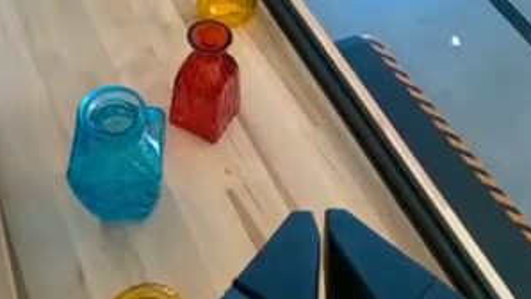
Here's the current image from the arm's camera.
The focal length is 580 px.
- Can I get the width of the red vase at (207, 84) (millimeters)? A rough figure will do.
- 54 millimeters wide.
